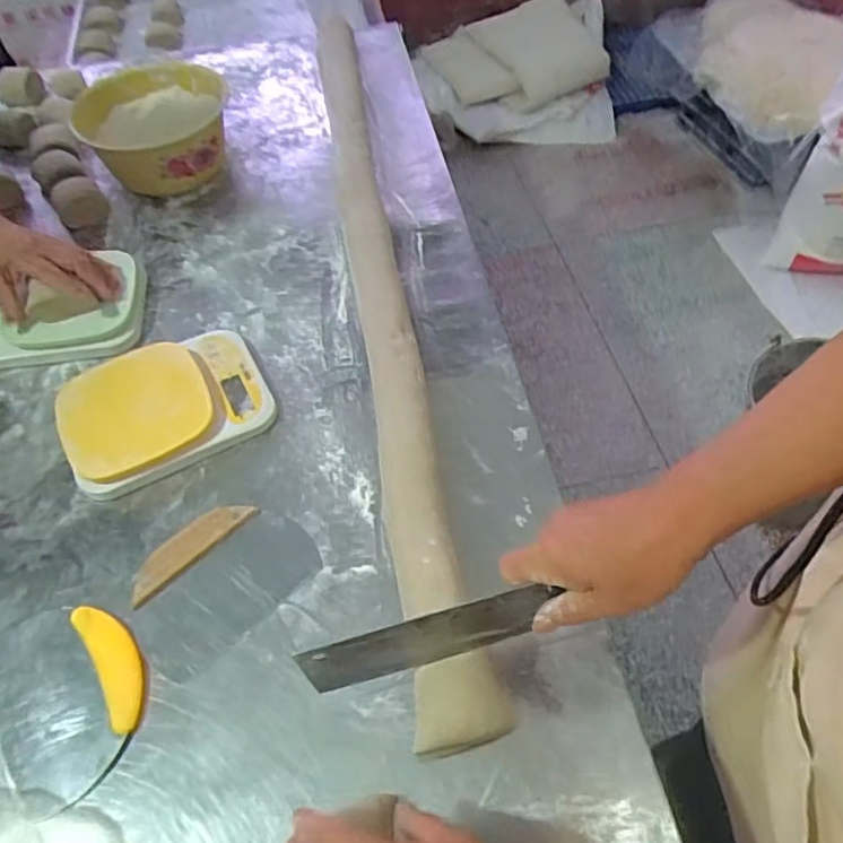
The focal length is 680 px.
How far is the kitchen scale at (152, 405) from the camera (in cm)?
68.8
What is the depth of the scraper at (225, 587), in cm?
59.1
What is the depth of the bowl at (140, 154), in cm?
94.9
